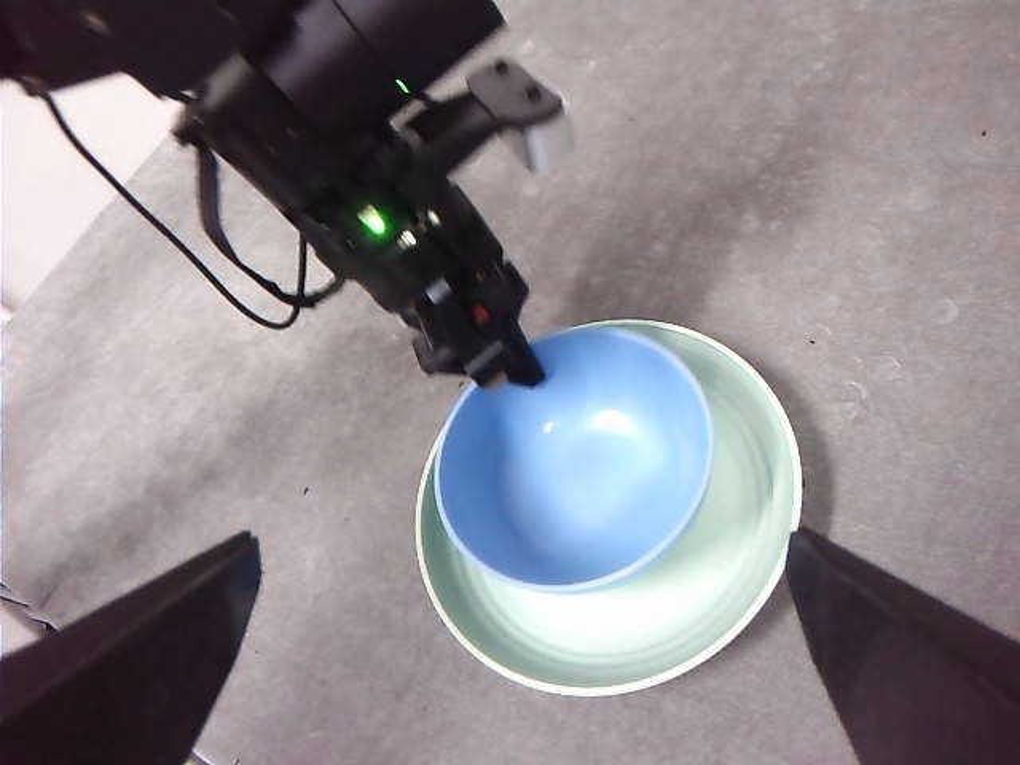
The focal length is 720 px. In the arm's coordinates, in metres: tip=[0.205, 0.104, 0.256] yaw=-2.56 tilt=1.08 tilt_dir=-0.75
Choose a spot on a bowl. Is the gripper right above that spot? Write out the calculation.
Bowl: at (572, 462)
Spot straight below the gripper: below the picture
Gap right in the picture ≈ -0.063 m
Gap up in the picture ≈ 0.149 m
Picture right, in the arm's axes = (cos(yaw), sin(yaw)) = (cos(-2.56), sin(-2.56)) = (-0.836, -0.549)
Picture up, in the arm's axes = (-sin(yaw), cos(yaw)) = (0.549, -0.836)
Move = gap right × picture right + gap up × picture up = -0.063 × (-0.836, -0.549) + 0.149 × (0.549, -0.836) = (0.134, -0.090) m
Target = tip + move = (0.205, 0.104) + (0.134, -0.090) = (0.339, 0.014) m
Distance to move = √(0.134² + (-0.090)²) = 0.161 m
Lined up (within 0.02 m)? 0.161 ≥ 0.02, so no
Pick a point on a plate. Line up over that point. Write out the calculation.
Plate: at (717, 582)
Spot straight below the gripper: below the picture
Gap right in the picture ≈ -0.001 m
Gap up in the picture ≈ 0.079 m
Picture right, in the arm's axes = (cos(yaw), sin(yaw)) = (cos(-2.56), sin(-2.56)) = (-0.836, -0.549)
Picture up, in the arm's axes = (-sin(yaw), cos(yaw)) = (0.549, -0.836)
Move = gap right × picture right + gap up × picture up = -0.001 × (-0.836, -0.549) + 0.079 × (0.549, -0.836) = (0.044, -0.065) m
Target = tip + move = (0.205, 0.104) + (0.044, -0.065) = (0.249, 0.039) m
Distance to move = √(0.044² + (-0.065)²) = 0.078 m
Already lined up (within 0.02 m)? 0.078 ≥ 0.02, so no
